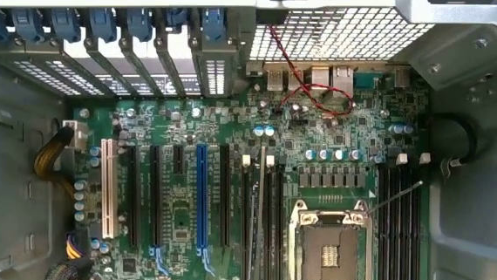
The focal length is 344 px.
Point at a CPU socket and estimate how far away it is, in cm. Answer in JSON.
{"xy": [330, 253], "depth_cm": 31.3}
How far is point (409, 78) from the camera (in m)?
0.309
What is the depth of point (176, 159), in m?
0.301
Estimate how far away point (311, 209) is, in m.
0.311
